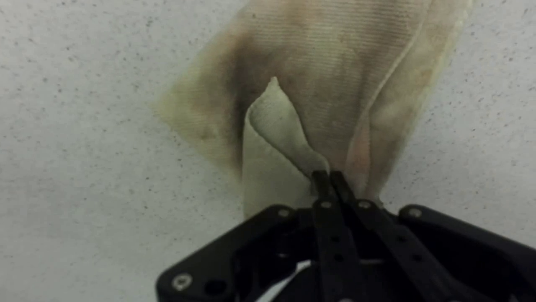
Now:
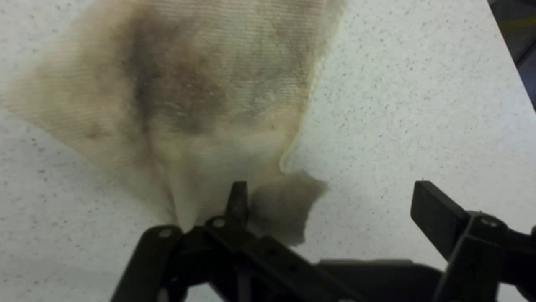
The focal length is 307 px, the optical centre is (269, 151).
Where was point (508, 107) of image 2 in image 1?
out of view
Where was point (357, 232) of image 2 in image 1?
hidden
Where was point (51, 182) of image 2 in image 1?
[173, 168]
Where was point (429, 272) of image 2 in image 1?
on the gripper
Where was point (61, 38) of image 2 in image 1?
[189, 65]
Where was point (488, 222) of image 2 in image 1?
on the gripper
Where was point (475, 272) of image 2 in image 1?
on the gripper
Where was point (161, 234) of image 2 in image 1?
on the gripper
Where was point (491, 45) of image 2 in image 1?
out of view
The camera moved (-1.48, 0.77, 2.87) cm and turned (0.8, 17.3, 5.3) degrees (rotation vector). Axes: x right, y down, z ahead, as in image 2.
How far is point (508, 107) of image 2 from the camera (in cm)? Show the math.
In image 1: out of view, so can't triangulate
Depth ≈ 27.4 cm
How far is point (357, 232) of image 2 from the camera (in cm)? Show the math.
In image 1: hidden, so can't triangulate
Depth ≈ 28.2 cm
